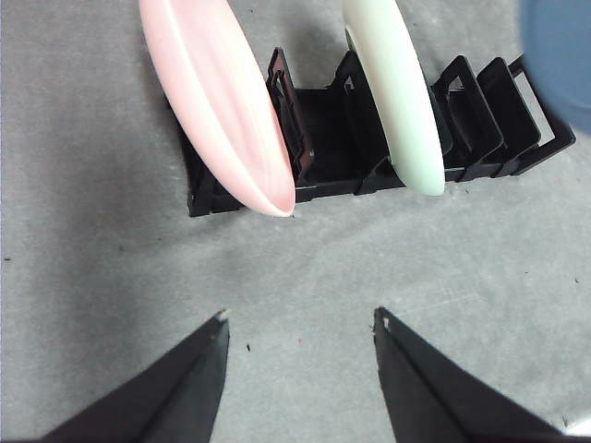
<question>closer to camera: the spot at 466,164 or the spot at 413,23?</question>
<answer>The spot at 466,164</answer>
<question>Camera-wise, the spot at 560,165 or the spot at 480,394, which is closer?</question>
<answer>The spot at 480,394</answer>
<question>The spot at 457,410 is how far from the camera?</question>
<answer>Around 7.3 cm</answer>
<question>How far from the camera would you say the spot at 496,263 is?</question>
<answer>Around 44.8 cm</answer>
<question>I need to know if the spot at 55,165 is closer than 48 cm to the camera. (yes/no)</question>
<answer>Yes</answer>
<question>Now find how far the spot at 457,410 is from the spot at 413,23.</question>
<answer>Around 57.6 cm</answer>
